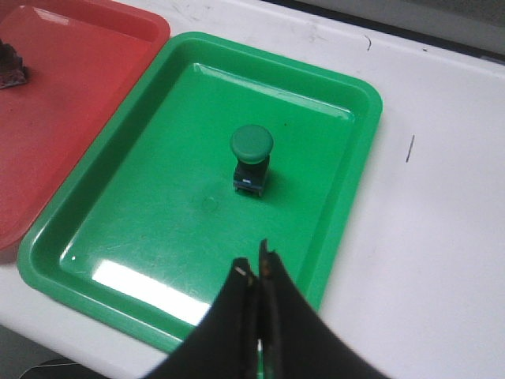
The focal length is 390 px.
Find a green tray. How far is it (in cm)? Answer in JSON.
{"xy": [137, 238], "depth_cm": 37.2}
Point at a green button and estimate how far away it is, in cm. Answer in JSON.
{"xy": [251, 140], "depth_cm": 33.8}
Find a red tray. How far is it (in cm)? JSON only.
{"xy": [87, 50], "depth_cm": 49.0}
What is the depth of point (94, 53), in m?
0.49
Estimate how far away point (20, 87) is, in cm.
46.0
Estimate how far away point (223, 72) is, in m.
0.47
